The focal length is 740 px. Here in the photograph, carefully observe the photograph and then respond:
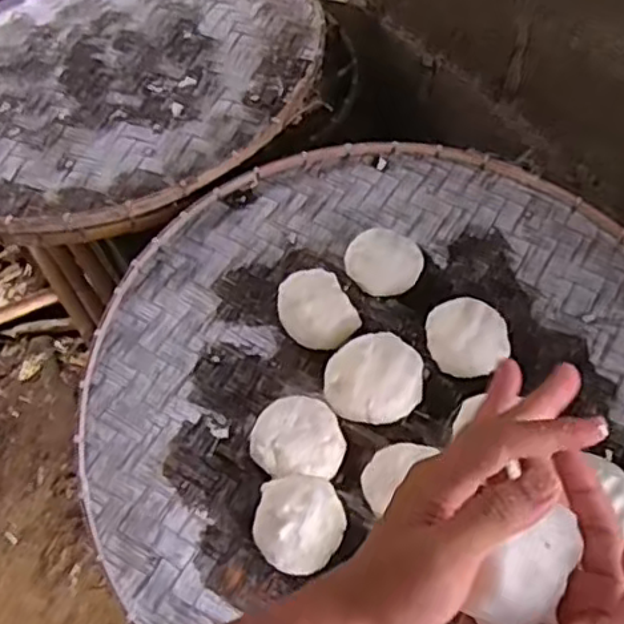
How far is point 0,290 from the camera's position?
162.8cm

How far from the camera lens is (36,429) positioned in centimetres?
146.0

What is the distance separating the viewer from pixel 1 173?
38.49 inches

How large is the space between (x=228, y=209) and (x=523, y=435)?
63.7 centimetres

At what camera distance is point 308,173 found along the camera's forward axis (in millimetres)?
967

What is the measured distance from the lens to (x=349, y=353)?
2.698ft

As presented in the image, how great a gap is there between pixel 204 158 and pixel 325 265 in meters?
0.22

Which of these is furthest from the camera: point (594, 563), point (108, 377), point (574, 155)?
point (574, 155)

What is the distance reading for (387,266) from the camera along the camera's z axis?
88.1cm

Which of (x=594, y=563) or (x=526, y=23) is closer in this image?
(x=594, y=563)

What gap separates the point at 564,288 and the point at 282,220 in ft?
1.15

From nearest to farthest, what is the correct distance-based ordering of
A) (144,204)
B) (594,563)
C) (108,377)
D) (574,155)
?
(594,563), (108,377), (144,204), (574,155)

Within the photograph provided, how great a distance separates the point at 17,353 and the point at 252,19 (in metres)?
0.86

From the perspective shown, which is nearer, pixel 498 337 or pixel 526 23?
pixel 498 337

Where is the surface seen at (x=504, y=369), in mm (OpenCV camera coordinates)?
(112, 33, 443)

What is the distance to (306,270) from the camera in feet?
2.87

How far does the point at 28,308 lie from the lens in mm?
1590

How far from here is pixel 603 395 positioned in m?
0.83

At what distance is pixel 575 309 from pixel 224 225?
43.3 cm

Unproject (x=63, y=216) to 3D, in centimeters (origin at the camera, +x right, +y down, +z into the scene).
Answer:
(-31.1, -12.0, 90.2)

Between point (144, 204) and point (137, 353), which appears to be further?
point (144, 204)

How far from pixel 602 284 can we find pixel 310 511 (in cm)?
45.3

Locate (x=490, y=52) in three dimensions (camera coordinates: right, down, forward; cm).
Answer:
(24.0, -35.3, 101.7)
